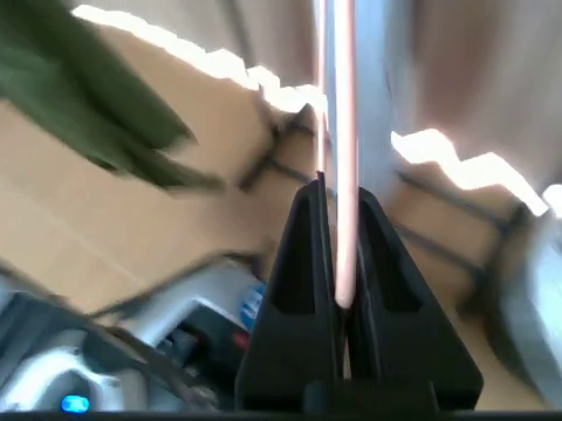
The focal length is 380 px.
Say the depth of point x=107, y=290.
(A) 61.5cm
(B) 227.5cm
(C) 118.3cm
C
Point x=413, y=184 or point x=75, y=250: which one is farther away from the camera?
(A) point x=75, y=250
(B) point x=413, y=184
A
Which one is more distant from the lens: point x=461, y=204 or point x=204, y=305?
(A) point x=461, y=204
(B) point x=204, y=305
A
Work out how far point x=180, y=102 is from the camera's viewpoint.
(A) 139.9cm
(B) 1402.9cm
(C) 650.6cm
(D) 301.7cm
A
